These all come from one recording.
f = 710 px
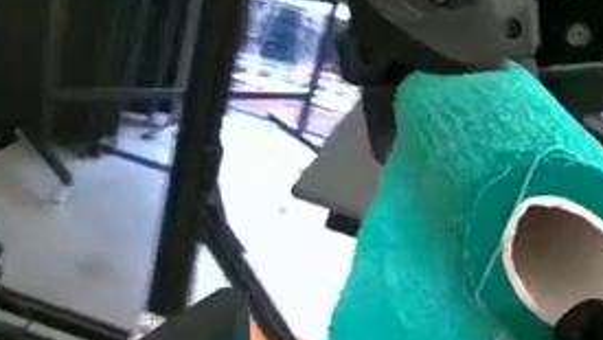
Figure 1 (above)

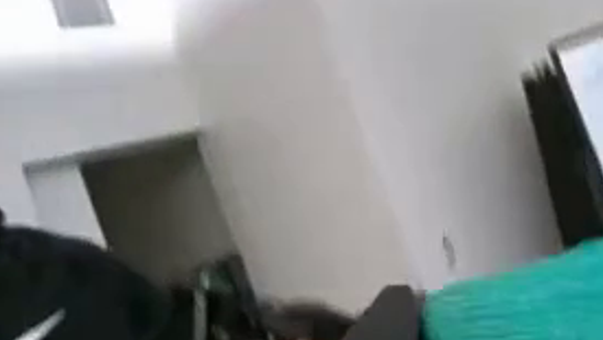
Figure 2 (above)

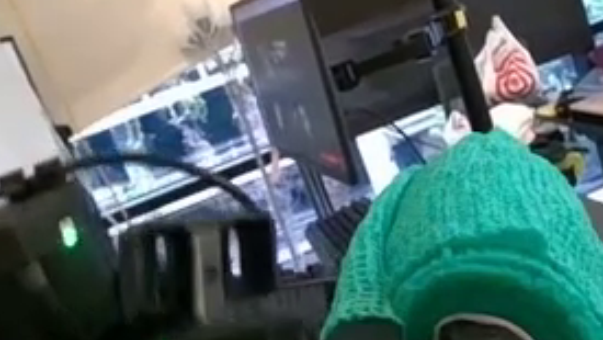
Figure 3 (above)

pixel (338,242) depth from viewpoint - 132.3 centimetres
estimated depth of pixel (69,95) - 317.3 centimetres
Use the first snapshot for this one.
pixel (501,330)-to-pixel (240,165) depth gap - 311.3 centimetres
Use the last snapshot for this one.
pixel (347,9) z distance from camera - 320.9 centimetres
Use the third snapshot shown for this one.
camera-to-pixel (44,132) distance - 299.0 centimetres
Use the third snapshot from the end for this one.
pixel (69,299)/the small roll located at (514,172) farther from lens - Pixel (69,299)
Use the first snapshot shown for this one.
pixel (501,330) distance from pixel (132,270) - 233.2 centimetres
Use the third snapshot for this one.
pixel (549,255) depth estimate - 9.0 centimetres
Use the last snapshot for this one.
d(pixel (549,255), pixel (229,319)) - 15.8 centimetres
